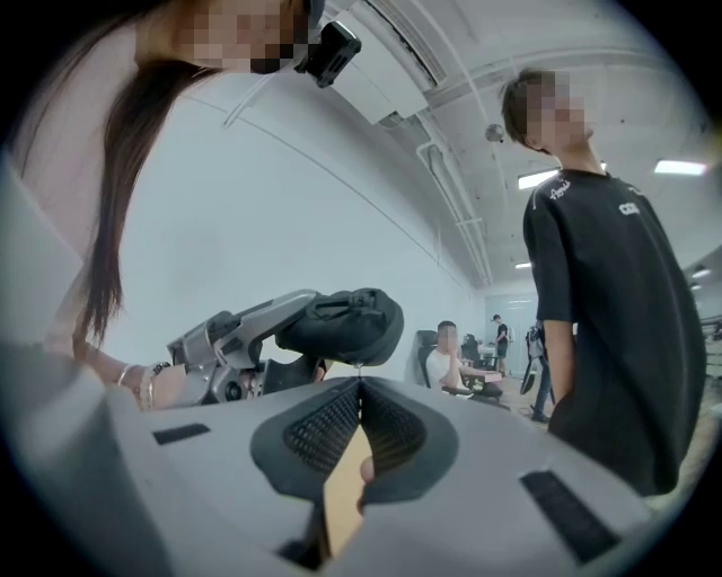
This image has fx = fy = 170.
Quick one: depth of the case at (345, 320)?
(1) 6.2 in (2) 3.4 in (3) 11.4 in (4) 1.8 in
(1)

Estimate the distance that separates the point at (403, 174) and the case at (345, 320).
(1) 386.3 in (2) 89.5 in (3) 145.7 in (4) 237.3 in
(2)

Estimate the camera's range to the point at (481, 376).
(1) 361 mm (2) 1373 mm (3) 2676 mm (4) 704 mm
(2)

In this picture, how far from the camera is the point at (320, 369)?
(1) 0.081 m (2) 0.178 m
(2)

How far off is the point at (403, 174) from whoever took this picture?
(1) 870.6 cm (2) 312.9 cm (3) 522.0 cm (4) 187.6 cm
(4)

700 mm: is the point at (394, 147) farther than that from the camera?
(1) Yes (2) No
(1)

